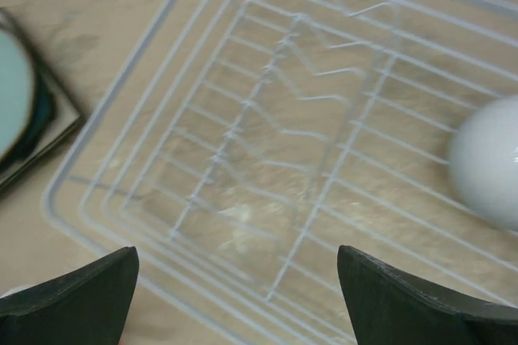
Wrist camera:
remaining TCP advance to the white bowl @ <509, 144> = 0.112 meters
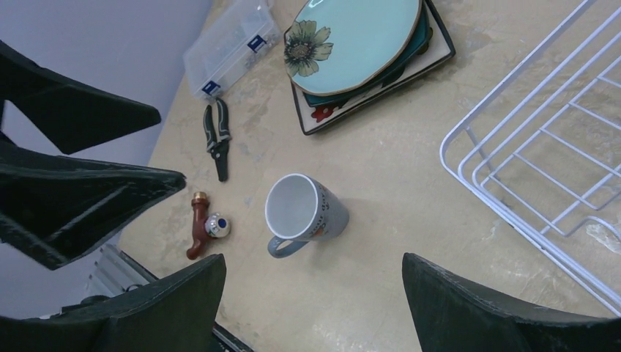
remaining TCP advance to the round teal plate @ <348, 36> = 0.362 meters
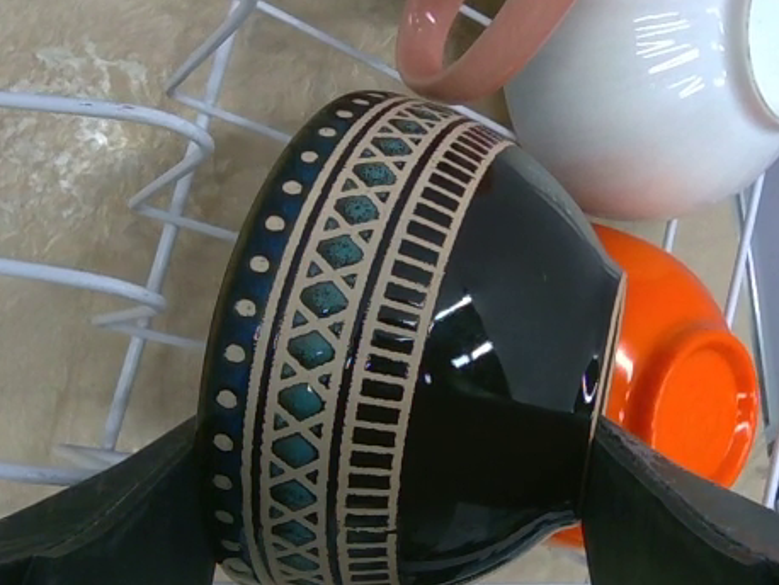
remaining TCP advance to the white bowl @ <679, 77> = 0.099 meters
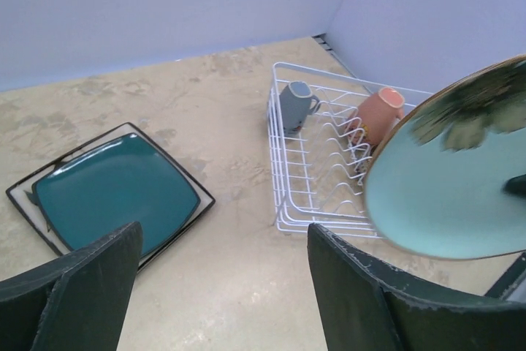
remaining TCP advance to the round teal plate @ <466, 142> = 0.093 meters
